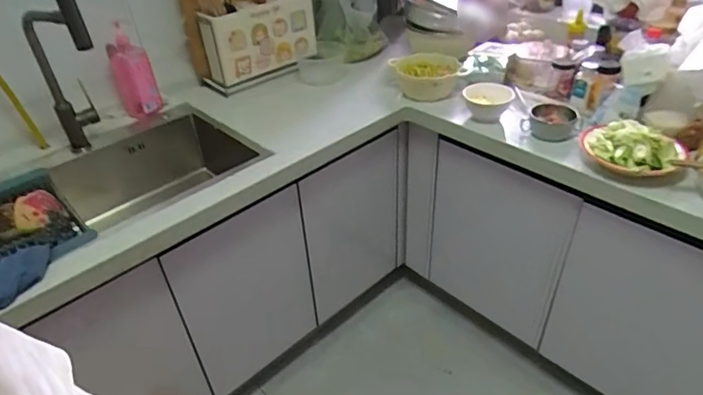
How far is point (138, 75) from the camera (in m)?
1.232
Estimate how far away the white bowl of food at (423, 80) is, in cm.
143.3
